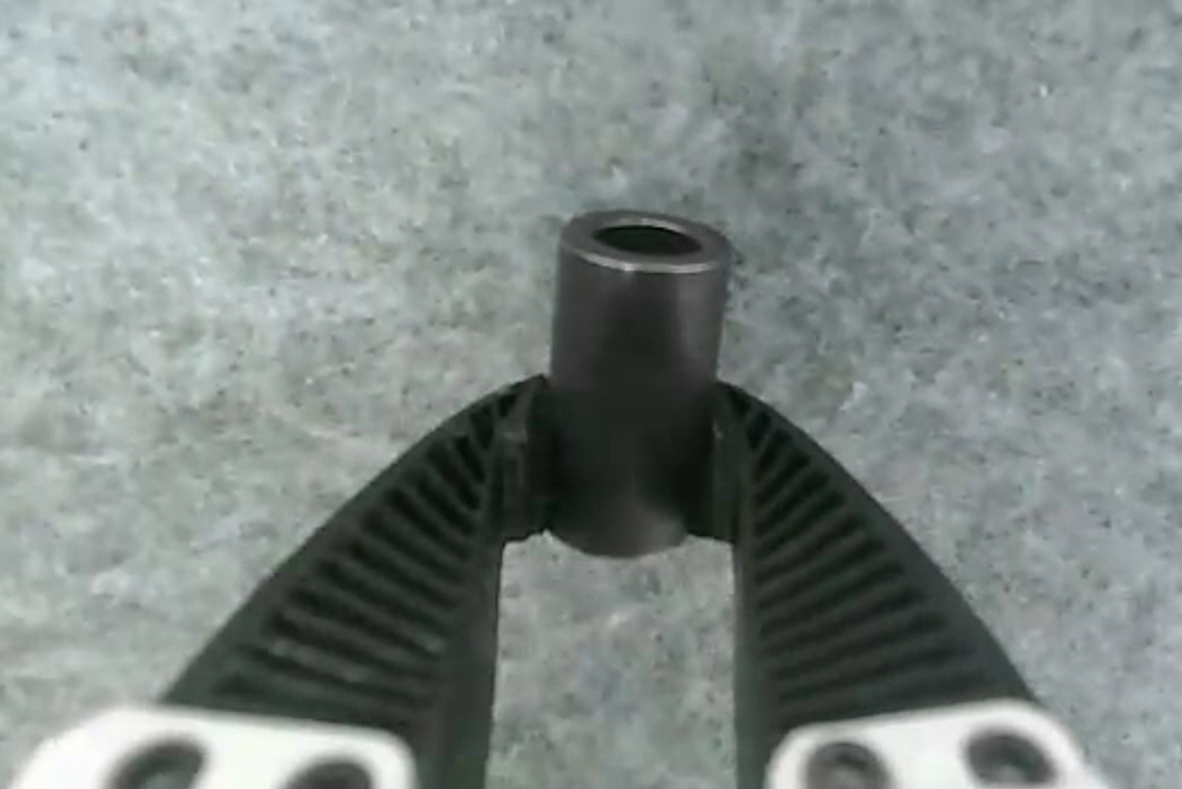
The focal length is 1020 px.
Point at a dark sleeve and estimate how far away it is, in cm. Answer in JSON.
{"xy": [637, 362], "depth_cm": 11.3}
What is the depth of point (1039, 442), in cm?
14.5
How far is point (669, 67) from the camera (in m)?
0.136
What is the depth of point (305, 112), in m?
0.135
